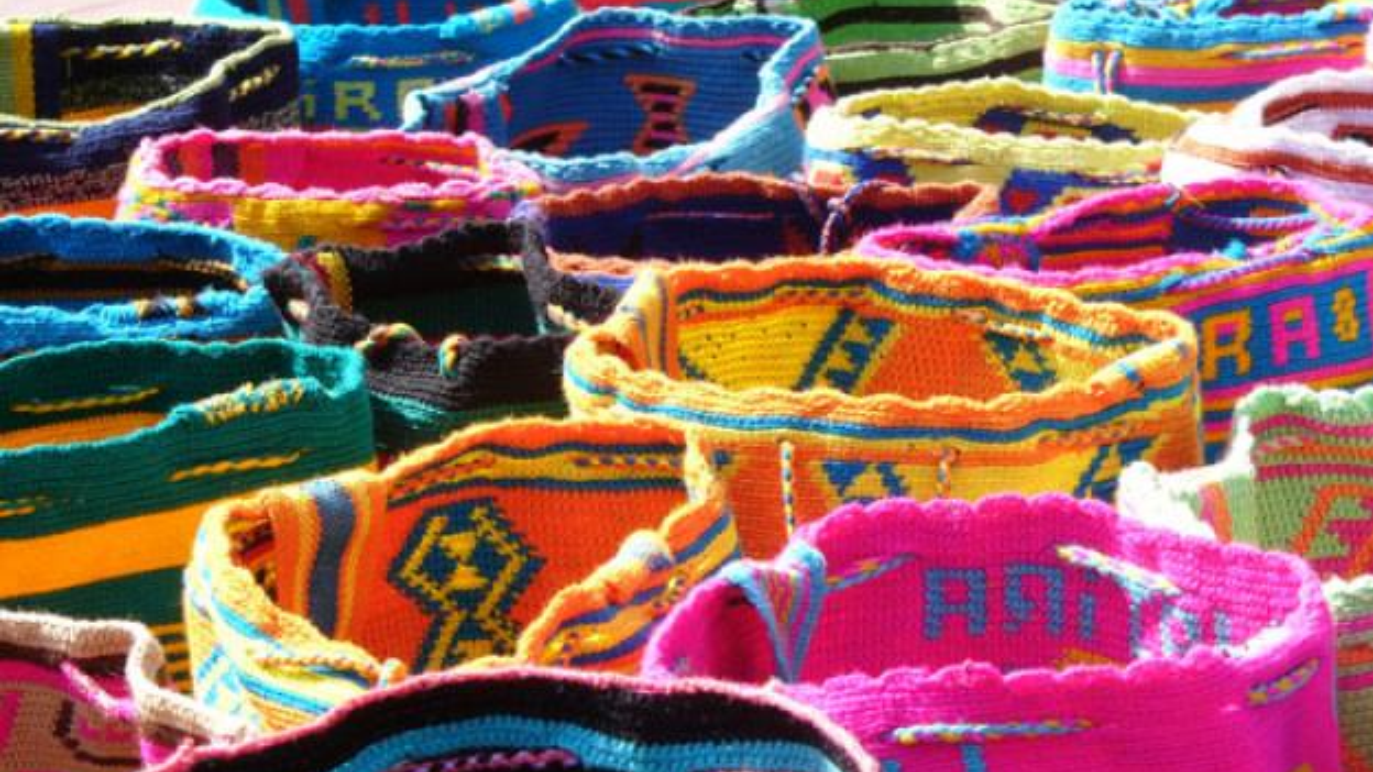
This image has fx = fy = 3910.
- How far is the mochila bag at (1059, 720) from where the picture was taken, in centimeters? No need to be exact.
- 134 centimeters
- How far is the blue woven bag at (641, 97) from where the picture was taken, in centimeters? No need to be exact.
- 245 centimeters
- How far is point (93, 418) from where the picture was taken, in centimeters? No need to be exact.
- 172 centimeters
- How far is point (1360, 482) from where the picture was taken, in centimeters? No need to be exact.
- 163 centimeters
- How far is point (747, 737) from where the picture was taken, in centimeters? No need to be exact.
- 126 centimeters
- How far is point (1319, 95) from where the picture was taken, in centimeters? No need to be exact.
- 219 centimeters
